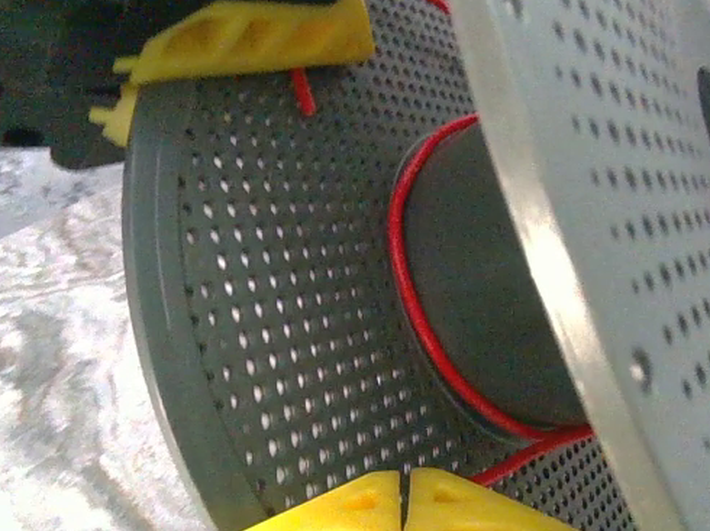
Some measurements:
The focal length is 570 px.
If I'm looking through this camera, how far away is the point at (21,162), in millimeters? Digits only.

587

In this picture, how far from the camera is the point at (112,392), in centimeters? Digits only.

38.7

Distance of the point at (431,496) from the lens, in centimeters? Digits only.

7.9

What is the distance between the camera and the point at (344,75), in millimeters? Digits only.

127

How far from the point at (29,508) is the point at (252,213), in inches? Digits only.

12.4

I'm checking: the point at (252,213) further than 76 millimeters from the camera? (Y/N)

Y

